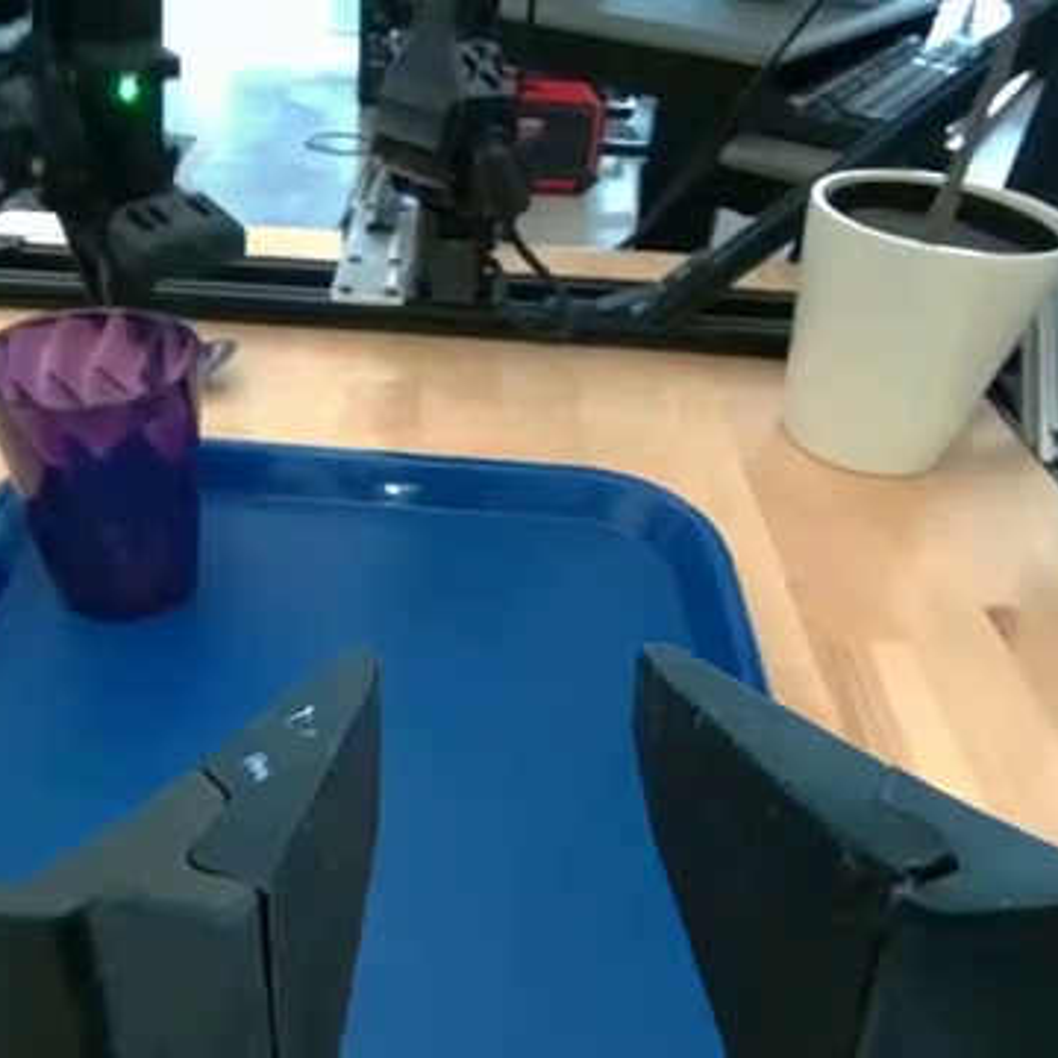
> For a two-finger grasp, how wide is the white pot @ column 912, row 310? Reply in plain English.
The breadth of the white pot @ column 912, row 310 is about 109 mm.
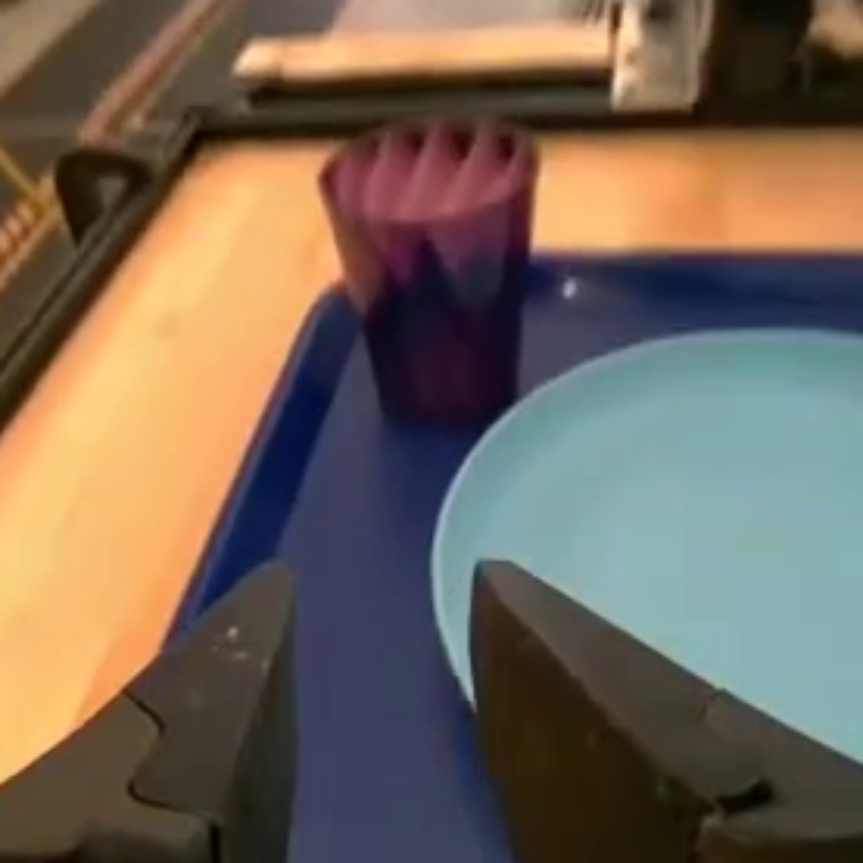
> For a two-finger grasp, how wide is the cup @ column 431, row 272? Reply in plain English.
The breadth of the cup @ column 431, row 272 is about 73 mm.
